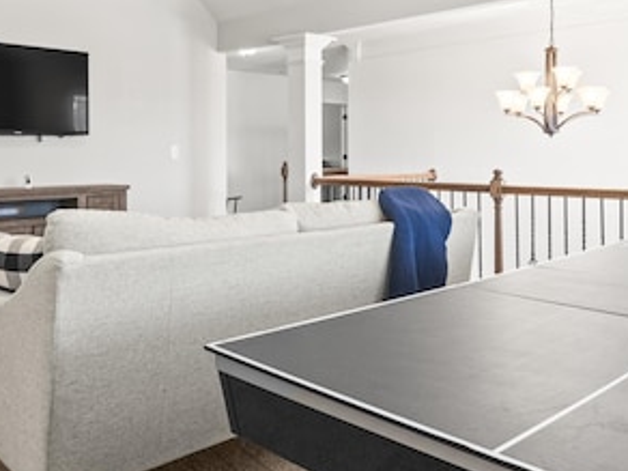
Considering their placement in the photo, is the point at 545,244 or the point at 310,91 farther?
the point at 545,244

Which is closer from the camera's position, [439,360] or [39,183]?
[439,360]

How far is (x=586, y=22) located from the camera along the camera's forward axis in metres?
6.06

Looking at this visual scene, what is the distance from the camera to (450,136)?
276 inches

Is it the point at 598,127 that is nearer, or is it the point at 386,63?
the point at 598,127

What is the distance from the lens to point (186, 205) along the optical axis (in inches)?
235

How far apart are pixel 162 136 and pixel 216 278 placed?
3.95 meters

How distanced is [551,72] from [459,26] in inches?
84.3

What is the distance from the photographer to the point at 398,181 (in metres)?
5.55

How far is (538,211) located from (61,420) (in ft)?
18.8

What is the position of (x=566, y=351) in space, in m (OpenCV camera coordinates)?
(0.44, 0.20, 1.18)

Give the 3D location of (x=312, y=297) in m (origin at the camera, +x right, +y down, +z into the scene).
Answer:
(-0.01, 0.22, 2.38)

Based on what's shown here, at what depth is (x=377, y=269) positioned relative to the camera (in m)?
2.63

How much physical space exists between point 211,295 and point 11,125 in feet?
10.8

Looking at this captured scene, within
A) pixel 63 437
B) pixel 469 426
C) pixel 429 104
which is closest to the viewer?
pixel 469 426

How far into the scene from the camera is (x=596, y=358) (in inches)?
45.0

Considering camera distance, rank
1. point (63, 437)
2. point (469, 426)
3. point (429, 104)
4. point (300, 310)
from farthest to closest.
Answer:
point (429, 104)
point (300, 310)
point (63, 437)
point (469, 426)

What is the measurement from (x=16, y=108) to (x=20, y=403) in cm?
336

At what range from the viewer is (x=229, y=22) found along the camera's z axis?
5.97 m

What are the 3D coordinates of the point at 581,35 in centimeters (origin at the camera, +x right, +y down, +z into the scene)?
(257, -195, 613)

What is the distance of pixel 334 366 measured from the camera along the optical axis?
108cm

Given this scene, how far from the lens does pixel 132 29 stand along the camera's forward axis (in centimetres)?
536

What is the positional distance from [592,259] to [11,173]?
411 cm
